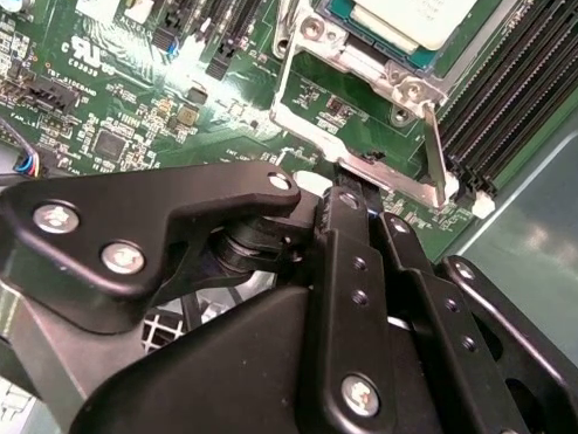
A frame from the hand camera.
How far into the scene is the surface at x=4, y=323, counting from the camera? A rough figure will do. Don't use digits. Seven centimetres.
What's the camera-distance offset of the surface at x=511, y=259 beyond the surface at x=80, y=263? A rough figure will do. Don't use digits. Twelve centimetres.
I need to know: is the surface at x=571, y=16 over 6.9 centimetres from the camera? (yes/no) Yes.
